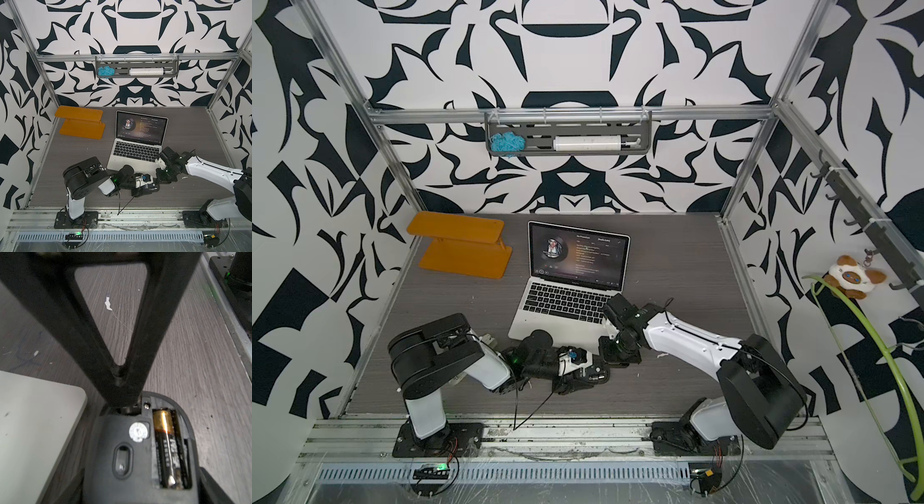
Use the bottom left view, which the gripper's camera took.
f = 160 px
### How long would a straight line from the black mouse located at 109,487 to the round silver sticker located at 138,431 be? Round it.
~1 in

